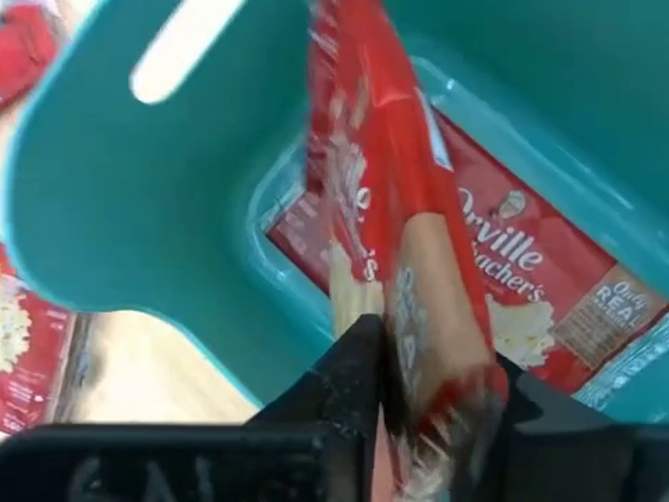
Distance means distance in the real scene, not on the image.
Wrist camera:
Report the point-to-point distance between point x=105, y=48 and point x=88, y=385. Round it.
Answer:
20 centimeters
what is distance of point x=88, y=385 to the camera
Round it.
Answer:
26 centimeters
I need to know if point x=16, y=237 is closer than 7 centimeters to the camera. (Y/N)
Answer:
N
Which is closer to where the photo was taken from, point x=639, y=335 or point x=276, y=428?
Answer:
Point x=276, y=428
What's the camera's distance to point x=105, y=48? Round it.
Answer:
13 centimeters
